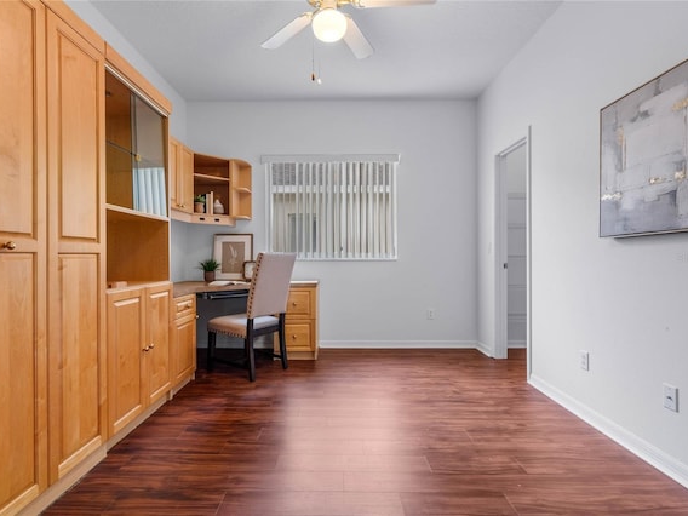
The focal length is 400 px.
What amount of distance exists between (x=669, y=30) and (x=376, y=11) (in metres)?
1.69

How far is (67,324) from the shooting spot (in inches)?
66.1

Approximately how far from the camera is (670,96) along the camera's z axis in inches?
72.8

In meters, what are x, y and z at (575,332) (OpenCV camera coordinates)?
(1.50, 0.48, 2.65)

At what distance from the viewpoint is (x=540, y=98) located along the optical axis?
10.1ft

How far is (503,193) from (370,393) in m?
2.35

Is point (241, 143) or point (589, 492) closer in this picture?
point (589, 492)

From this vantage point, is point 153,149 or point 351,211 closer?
point 153,149

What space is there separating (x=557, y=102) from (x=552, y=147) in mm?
302

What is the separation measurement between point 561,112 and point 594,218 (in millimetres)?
842

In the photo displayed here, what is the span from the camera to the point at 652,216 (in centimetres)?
194

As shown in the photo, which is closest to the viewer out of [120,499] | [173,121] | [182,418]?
[120,499]

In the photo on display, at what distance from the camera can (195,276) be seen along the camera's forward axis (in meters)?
4.43

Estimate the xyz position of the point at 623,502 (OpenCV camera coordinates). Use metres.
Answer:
(1.15, 1.01, 1.70)

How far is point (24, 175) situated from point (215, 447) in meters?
1.55

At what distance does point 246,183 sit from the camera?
435 centimetres

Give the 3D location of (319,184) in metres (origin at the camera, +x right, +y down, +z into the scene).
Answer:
(-0.28, -0.81, 4.42)

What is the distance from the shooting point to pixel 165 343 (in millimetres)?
2665

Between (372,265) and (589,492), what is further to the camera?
(372,265)

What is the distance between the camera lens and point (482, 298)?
4.32 m

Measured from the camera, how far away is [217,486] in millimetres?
1767

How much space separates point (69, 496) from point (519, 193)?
4440 millimetres

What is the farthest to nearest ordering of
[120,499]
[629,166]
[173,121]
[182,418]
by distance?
[173,121], [182,418], [629,166], [120,499]
